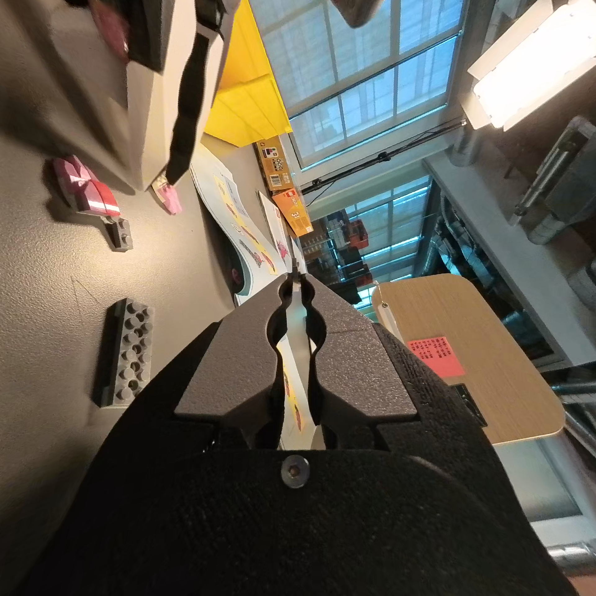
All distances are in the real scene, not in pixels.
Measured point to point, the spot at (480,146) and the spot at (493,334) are 3.65 meters apart.
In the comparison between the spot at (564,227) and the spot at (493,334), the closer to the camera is the spot at (493,334).
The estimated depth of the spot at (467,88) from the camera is 3.03 meters.
